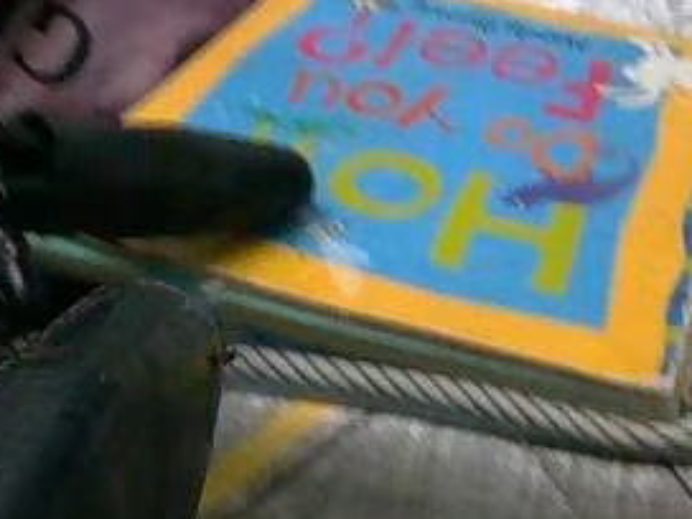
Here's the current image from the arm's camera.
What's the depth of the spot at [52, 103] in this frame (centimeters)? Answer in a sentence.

The distance from the camera to the spot at [52, 103] is 33.1 centimeters.

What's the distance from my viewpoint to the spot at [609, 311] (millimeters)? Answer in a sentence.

Looking through the camera, the spot at [609, 311] is about 255 millimeters away.

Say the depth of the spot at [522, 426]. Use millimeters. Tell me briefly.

The depth of the spot at [522, 426] is 244 millimeters.

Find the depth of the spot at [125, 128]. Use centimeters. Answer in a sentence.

Relative to the camera, the spot at [125, 128] sits at a depth of 25.8 centimeters.

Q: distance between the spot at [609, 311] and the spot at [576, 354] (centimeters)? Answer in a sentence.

In the real scene, the spot at [609, 311] and the spot at [576, 354] are separated by 2.0 centimeters, point to point.

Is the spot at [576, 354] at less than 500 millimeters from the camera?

Yes

